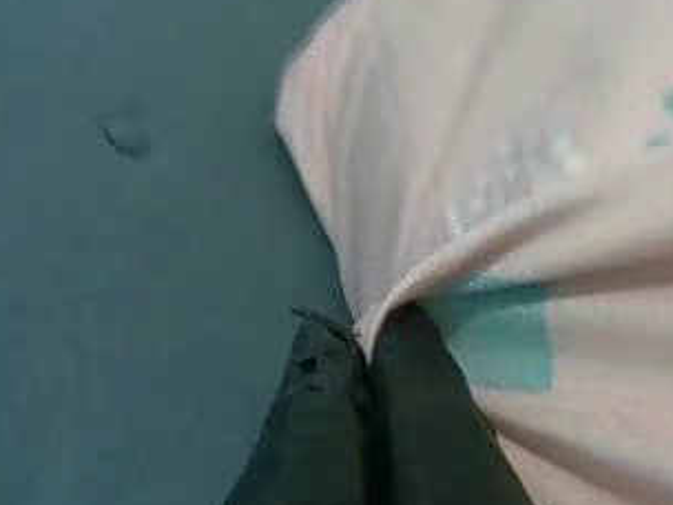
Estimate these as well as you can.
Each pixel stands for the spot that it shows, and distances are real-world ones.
Input: Point 237,151 is how far from point 481,311? Roughly is fine.
Output: about 36cm
Input: How far away does point 235,280 sit from the point where this was shot? Roughly is fine.
Output: about 38cm
Input: Would you say point 388,468 or point 481,311 is farther from the camera?
Output: point 481,311
Input: How much distance separates the camera from point 237,151? Roughly is fine.
Output: about 45cm
Input: For my depth test, please say which of point 330,413 and point 160,16 is the farther object.
Output: point 160,16
Input: Please report the distance between the lens and point 512,477. Roughly is fine.
Output: about 8cm
